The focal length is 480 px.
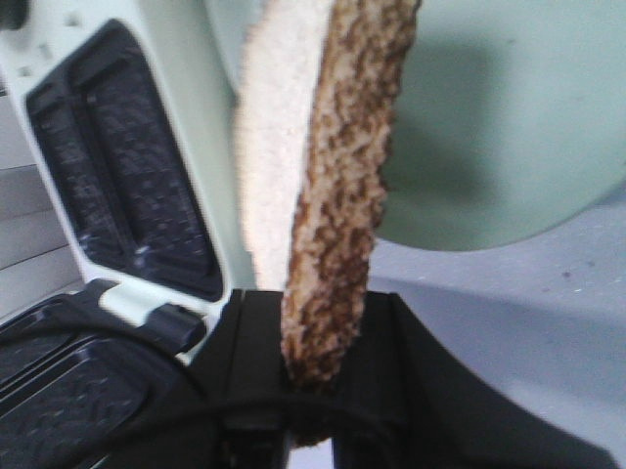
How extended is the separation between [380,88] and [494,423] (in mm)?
54

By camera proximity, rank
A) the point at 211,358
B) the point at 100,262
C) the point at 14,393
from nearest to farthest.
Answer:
the point at 211,358, the point at 14,393, the point at 100,262

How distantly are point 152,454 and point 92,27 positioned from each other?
0.728 feet

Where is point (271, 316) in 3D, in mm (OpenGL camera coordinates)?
(-9, -21, -99)

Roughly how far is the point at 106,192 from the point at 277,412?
0.275m

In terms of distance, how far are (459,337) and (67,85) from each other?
259mm

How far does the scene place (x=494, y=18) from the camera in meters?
0.133

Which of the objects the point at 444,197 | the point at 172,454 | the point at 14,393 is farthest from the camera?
the point at 14,393

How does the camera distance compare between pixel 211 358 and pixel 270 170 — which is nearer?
pixel 211 358

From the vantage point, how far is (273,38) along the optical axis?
115 mm

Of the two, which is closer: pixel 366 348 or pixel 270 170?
pixel 366 348

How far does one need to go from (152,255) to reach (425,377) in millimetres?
246

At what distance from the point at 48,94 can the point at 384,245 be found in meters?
0.256

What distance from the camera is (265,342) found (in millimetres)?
92

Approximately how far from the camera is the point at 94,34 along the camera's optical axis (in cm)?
23.4

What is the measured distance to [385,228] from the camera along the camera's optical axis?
0.167 meters

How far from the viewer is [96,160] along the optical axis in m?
0.306

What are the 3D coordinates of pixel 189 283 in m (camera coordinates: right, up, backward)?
(-0.068, -0.039, -0.261)

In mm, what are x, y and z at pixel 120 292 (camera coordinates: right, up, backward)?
(-131, -54, -327)

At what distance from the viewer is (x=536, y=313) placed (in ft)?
0.576

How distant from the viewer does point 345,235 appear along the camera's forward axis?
0.272 ft

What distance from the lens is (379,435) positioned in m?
0.079

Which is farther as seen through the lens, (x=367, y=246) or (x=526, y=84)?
(x=526, y=84)
